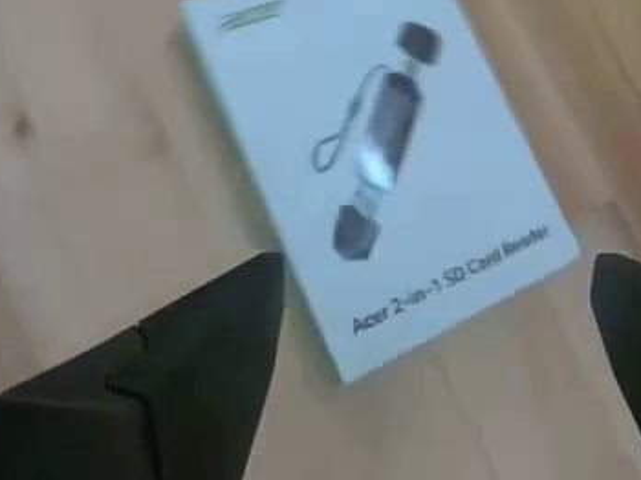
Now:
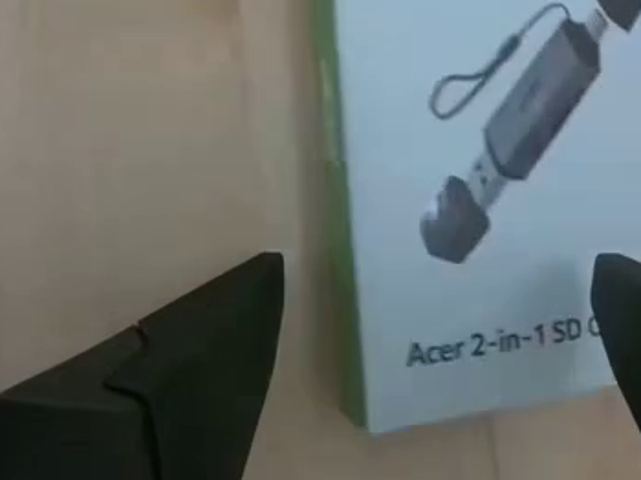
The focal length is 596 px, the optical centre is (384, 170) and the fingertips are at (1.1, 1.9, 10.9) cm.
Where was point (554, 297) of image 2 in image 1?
[439, 258]
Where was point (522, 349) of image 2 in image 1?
[428, 298]
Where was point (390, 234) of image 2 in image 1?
[315, 254]
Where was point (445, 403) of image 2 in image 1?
[390, 350]
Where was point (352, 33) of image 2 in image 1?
[247, 137]
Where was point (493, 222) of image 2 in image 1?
[382, 224]
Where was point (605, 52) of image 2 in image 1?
[422, 84]
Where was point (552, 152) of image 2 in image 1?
[407, 167]
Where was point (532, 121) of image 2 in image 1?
[384, 152]
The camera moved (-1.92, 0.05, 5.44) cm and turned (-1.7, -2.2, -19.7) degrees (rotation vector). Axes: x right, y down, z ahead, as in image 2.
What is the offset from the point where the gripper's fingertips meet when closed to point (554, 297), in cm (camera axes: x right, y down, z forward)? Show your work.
In image 1: (439, 258)
Lens distortion: small
Corrected for the turn = (439, 258) rotated by (1.7, 2.2, 19.7) degrees = (432, 258)
Disparity in x = 432 − 554 = -122 px
Pixels from centre = 432 − 384 = 48 px
Depth = (focal length × move right − pixels from centre × move ahead) / disparity = (596 × (-1.92) − 48 × 5.44) / (-122) = (-1144.32 − 261.12) / (-122) = -1405.44 / (-122) = 11.5 cm
Right of the camera = (x − centre x) × depth / focal length = (554 − 384) × 11.5 / 596 = 3.3 cm
Down from the camera = (y − centre y) × depth / focal length = (297 − 170) × 11.5 / 596 = 2.5 cm
From the fingertips = (right, down, depth) − fingertips = (3.3, 2.5, 11.5) − (1.1, 1.9, 10.9) = (2.2, 0.6, 0.6) cm
Would closing now pinch that exact spot? maybe
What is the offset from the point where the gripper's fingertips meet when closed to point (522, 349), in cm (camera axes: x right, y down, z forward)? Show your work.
In image 1: (428, 298)
Lens distortion: small
Corrected for the turn = (428, 298) rotated by (1.7, 2.2, 19.7) degrees = (408, 291)
Disparity in x = 408 − 522 = -114 px
Pixels from centre = 408 − 384 = 24 px
Depth = (focal length × move right − pixels from centre × move ahead) / disparity = (596 × (-1.92) − 24 × 5.44) / (-114) = (-1144.32 − 130.56) / (-114) = -1274.88 / (-114) = 11.2 cm
Right of the camera = (x − centre x) × depth / focal length = (522 − 384) × 11.2 / 596 = 2.6 cm
Down from the camera = (y − centre y) × depth / focal length = (349 − 170) × 11.2 / 596 = 3.4 cm
From the fingertips = (right, down, depth) − fingertips = (2.6, 3.4, 11.2) − (1.1, 1.9, 10.9) = (1.5, 1.5, 0.3) cm
Would closing now pinch that exact spot? maybe
